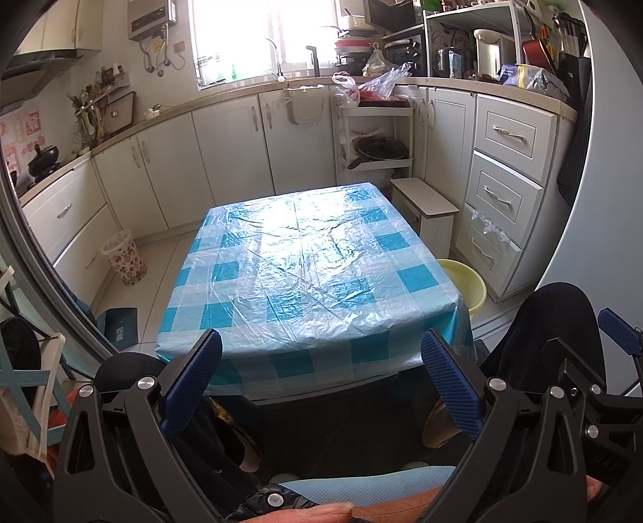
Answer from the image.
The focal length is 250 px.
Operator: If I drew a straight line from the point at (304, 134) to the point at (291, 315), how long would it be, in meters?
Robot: 1.130 m.
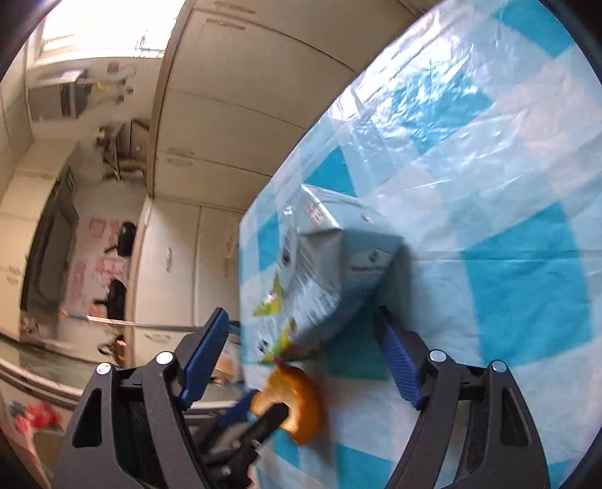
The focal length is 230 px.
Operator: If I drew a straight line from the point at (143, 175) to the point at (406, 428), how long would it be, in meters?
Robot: 1.991 m.
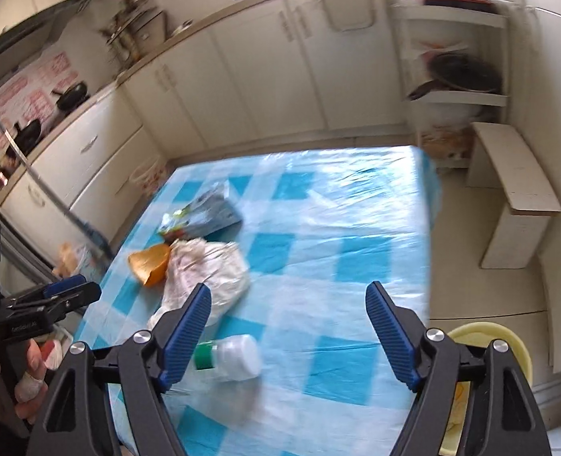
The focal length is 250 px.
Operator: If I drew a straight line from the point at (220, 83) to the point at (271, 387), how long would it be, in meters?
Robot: 1.202 m.
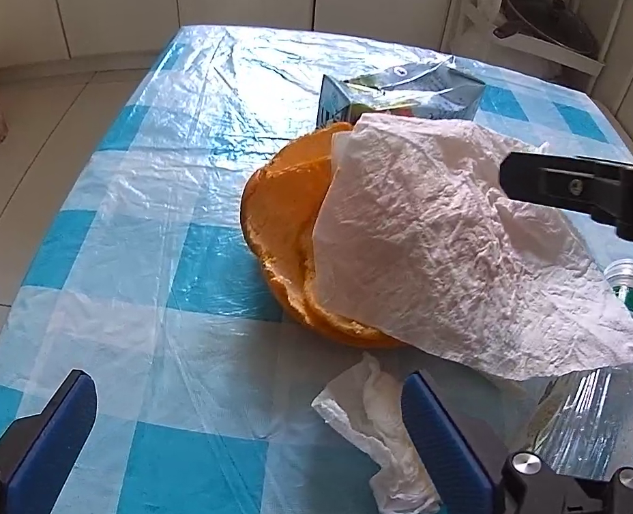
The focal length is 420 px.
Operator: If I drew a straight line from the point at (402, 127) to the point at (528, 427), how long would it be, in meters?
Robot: 0.146 m.
